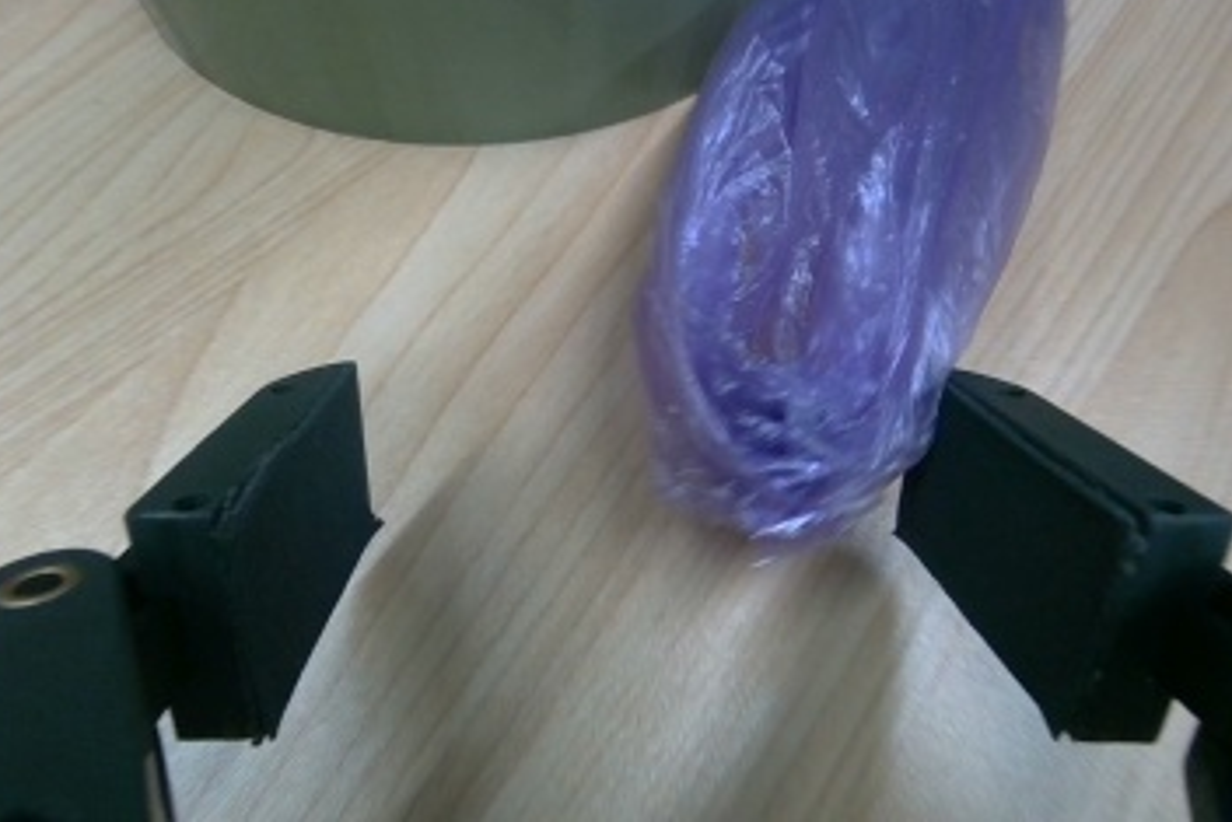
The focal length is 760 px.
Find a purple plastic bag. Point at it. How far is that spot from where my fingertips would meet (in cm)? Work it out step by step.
Where the fingertips would meet: at (642, 452), depth: about 11.4 cm
Purple plastic bag: at (862, 148), depth: about 9.2 cm
Ahead = object depth - fingertip depth = 9.2 - 11.4 = -2.2 cm
Right of the fingertips: about 2.5 cm
Down from the fingertips: about -3.8 cm
Total distance = sqrt(ahead^2 + right^2 + down^2) = sqrt((-2.2)^2 + 2.5^2 + (-3.8)^2) = 5.1 cm
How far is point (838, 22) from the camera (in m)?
0.10
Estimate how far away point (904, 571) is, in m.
0.11
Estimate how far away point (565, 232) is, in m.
0.14
